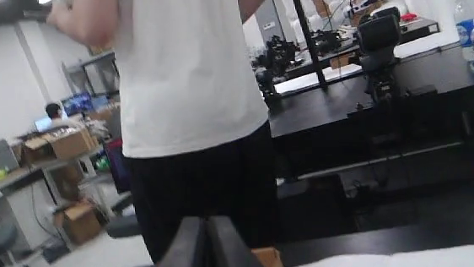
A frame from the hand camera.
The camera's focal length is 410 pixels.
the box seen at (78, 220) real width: 28 centimeters
